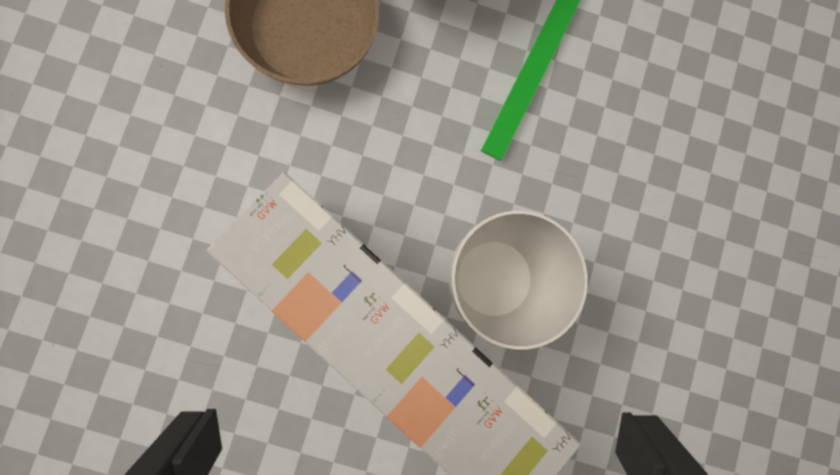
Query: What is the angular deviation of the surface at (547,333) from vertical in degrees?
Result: 3°
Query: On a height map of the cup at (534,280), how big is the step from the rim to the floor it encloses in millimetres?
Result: 47mm
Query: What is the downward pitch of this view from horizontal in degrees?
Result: 84°
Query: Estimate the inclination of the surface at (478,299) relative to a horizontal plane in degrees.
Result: 0°
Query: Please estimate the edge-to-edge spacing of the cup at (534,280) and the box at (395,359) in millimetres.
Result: 5mm
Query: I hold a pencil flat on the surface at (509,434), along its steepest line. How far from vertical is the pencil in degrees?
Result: 90°
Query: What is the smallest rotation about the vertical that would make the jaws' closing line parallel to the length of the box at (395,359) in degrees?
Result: 42°
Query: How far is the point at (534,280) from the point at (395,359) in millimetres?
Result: 101mm
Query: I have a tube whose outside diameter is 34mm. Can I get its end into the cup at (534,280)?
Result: Yes
